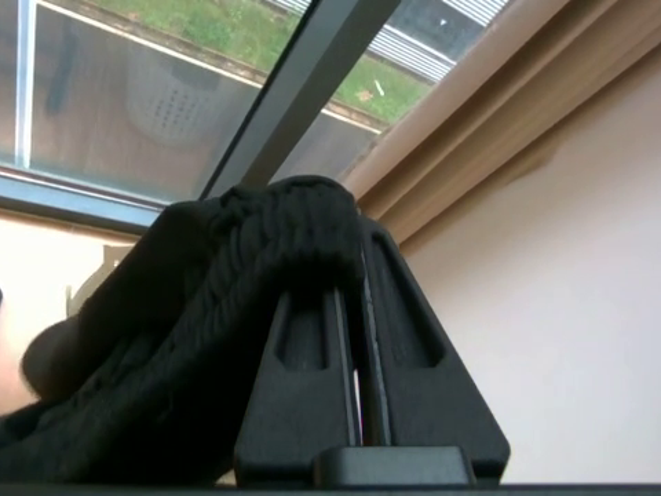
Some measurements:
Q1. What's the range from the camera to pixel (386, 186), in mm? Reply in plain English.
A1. Measured from the camera, pixel (386, 186) is 1119 millimeters away.

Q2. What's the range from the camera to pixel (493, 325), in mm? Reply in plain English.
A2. Measured from the camera, pixel (493, 325) is 1082 millimeters away.

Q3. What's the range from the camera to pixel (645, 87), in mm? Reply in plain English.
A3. Measured from the camera, pixel (645, 87) is 881 millimeters away.

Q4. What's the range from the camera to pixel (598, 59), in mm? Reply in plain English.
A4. Measured from the camera, pixel (598, 59) is 877 millimeters away.

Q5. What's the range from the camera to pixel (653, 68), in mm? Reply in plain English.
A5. Measured from the camera, pixel (653, 68) is 875 millimeters away.

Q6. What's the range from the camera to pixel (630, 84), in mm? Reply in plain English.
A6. Measured from the camera, pixel (630, 84) is 908 millimeters away.

